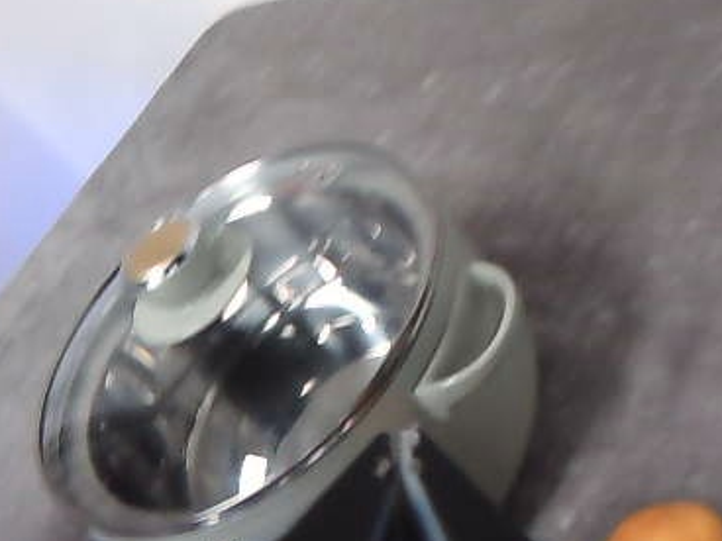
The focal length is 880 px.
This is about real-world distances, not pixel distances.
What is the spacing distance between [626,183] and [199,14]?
2.532 feet

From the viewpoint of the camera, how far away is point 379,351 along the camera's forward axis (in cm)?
53.0

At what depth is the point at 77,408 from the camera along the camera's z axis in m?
0.485

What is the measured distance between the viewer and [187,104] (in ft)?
3.335

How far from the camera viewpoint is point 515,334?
378 mm

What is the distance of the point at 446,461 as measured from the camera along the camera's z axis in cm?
11.4

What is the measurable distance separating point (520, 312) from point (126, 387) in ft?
0.798

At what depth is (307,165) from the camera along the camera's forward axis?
1.618 feet

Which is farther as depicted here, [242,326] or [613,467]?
[242,326]

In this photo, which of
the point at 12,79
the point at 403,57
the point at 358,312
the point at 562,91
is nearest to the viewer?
the point at 358,312

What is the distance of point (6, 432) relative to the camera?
0.767 metres

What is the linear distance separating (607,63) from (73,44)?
95.8cm

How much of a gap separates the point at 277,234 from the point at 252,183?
32 millimetres

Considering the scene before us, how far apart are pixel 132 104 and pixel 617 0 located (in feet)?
3.004

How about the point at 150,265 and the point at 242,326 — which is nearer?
the point at 150,265

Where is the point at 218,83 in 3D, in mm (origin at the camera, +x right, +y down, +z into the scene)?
(-160, -212, 1011)

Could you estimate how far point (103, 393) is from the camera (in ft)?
1.637

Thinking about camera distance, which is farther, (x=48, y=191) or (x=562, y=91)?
(x=48, y=191)

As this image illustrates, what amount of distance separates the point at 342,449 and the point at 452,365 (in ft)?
0.202

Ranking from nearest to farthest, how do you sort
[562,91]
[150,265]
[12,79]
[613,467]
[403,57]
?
[150,265]
[613,467]
[562,91]
[403,57]
[12,79]

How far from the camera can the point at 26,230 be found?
1.560m

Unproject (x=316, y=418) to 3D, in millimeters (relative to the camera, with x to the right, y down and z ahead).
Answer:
(-27, 90, 535)

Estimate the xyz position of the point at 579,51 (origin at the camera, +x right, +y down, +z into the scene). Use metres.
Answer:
(0.170, -0.170, 0.682)
